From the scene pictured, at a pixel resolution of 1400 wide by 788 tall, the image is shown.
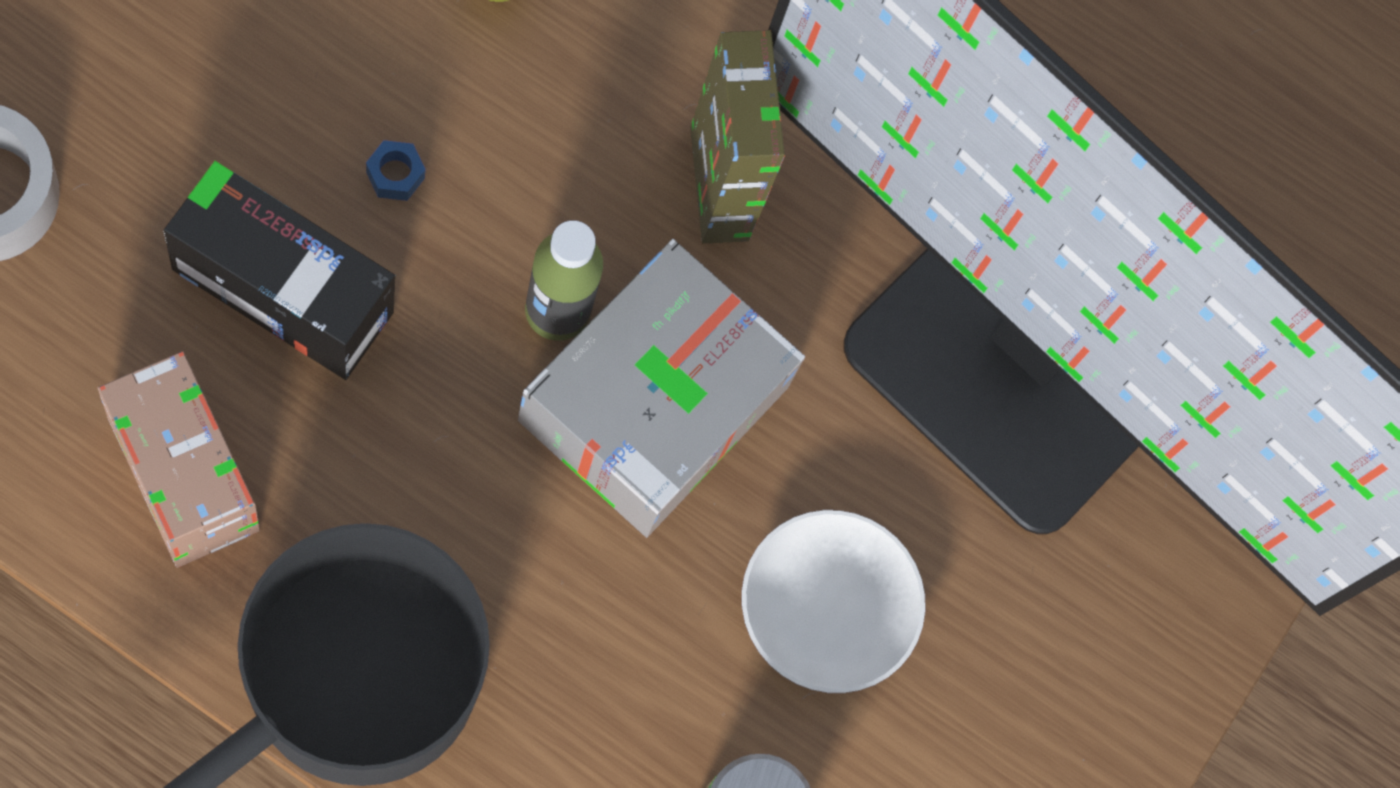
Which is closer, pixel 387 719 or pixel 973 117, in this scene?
pixel 973 117

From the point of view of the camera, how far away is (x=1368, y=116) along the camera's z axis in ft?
6.930

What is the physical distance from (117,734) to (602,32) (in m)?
0.898

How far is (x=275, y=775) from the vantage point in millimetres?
2524

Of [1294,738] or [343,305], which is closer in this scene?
[343,305]

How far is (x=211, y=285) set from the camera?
6.330ft

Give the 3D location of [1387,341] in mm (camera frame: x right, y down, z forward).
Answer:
(534, -41, 2060)

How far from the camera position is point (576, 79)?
2038 millimetres

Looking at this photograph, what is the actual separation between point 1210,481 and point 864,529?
25.1 cm

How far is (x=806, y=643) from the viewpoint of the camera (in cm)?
193.3

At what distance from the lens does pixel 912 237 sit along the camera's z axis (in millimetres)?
2036

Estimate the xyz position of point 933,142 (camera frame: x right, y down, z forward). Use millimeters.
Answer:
(160, -172, 1813)

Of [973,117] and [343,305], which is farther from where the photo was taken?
[343,305]

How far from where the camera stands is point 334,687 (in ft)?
6.174

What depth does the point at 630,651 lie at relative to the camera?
191.9 cm

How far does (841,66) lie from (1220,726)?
1.855ft

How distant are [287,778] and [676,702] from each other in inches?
28.80

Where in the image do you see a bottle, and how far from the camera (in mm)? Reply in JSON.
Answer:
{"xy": [564, 282], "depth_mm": 1865}
